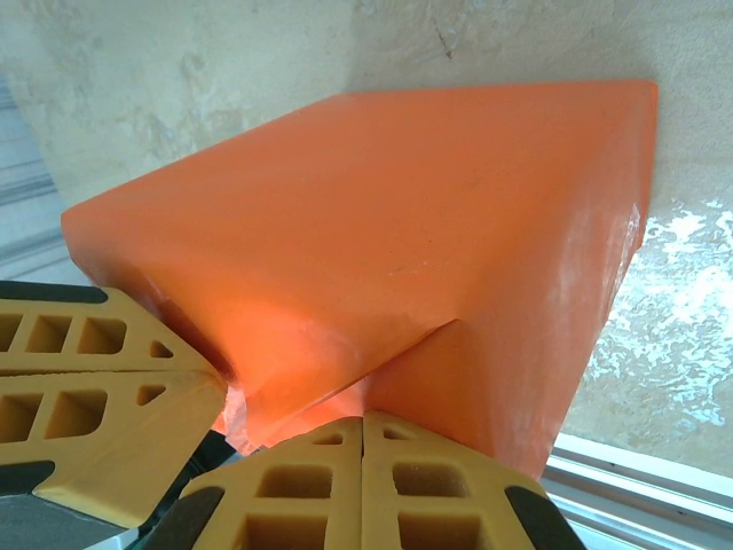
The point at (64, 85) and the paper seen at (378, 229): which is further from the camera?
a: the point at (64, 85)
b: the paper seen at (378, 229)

a

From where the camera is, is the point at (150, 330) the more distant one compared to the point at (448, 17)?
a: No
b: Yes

a

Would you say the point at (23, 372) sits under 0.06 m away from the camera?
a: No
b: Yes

a

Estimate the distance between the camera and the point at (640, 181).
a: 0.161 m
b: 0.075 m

a

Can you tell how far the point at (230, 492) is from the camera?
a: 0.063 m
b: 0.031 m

a

